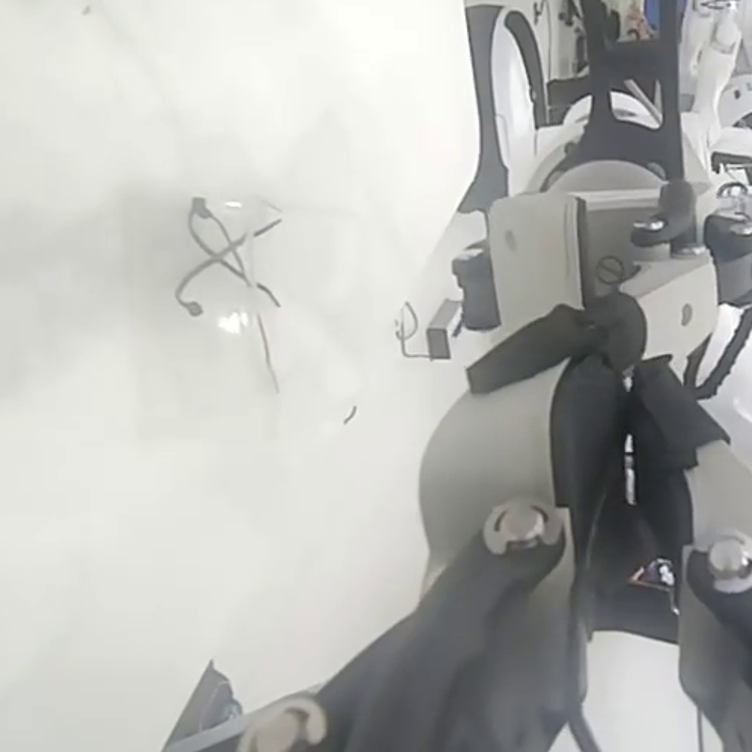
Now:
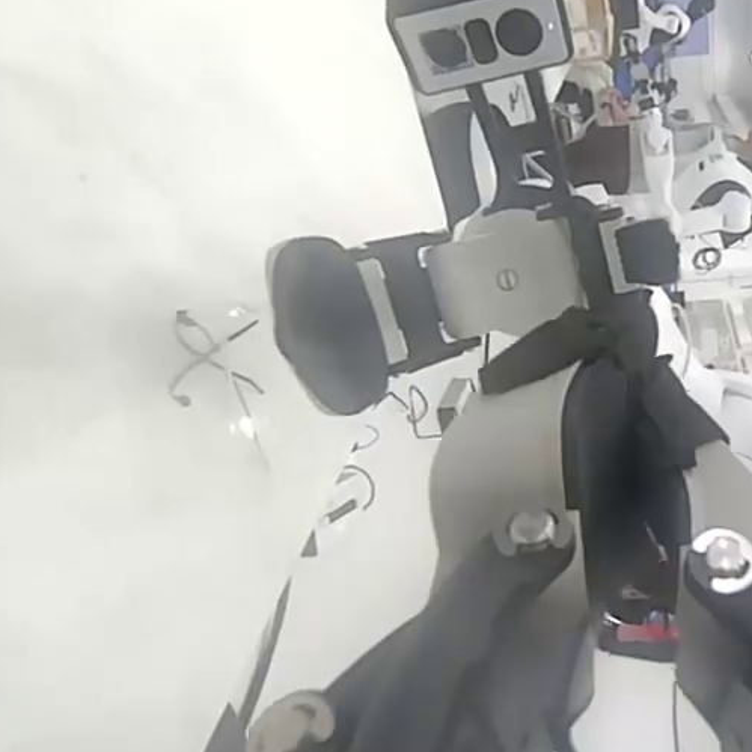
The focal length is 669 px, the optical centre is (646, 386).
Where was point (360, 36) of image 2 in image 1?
out of view
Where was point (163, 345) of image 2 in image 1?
[174, 240]
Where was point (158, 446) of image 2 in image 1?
[161, 364]
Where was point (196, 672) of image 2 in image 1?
[186, 627]
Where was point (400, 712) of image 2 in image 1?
on the gripper
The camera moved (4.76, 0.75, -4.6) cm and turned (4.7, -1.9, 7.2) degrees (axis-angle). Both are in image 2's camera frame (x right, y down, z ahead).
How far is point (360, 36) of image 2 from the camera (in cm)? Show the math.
Match in image 1: out of view, so can't triangulate
Estimated depth ≈ 56.7 cm
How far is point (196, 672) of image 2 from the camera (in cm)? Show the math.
Match in image 1: (186, 627)
Lens distortion: small
Without the rotation = (186, 627) rotated by (-4.7, 1.9, -7.2) degrees = (239, 741)
Parallax in y = 741 - 672 = 69 px
Pixels from centre = 741 - 386 = 355 px
Depth = (focal length · move down - pixels from centre · move ahead) / parallax = (669 · 0.75 - 355 · (-4.6)) / 69 = (501.75 - (-1633)) / 69 = 2134.75 / 69 = 30.9 cm
